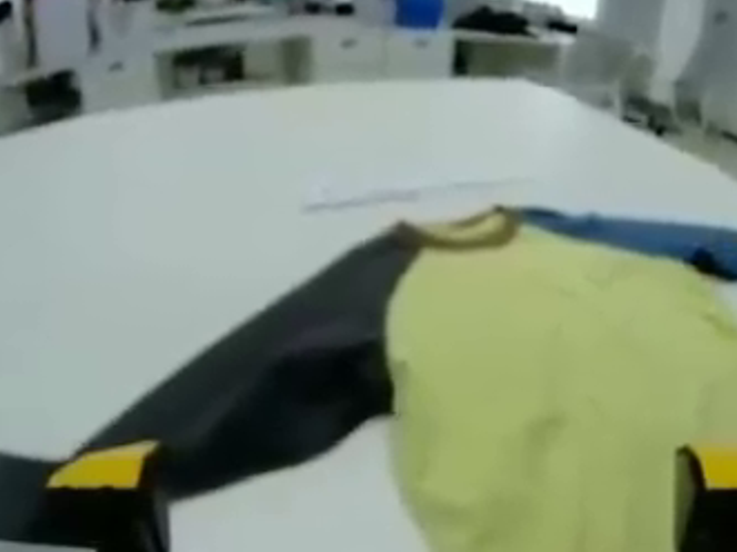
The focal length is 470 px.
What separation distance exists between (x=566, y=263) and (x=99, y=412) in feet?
1.31

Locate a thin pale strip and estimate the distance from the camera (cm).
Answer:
(399,190), 53.9 cm

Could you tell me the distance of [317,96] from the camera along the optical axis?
914 mm

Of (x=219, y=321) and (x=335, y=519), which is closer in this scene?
(x=335, y=519)

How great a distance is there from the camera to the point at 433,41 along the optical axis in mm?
2284

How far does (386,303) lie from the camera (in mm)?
364

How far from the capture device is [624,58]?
224.9 cm

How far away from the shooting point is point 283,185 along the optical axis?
1.800 ft

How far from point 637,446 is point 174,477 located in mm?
274

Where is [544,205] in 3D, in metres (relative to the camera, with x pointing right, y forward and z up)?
(0.203, 0.518, 0.081)

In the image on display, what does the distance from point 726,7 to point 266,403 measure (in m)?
5.37

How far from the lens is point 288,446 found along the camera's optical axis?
0.26m

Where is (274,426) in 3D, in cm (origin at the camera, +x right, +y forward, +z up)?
(-5.6, 26.5, -8.8)

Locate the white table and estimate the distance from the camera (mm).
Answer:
[90, 243], 442 mm

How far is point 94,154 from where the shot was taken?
66.8 cm

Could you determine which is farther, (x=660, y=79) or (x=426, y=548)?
(x=660, y=79)

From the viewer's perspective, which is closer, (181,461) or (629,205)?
(181,461)

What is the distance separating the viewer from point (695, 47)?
129.70 inches

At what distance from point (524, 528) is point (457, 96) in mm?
906
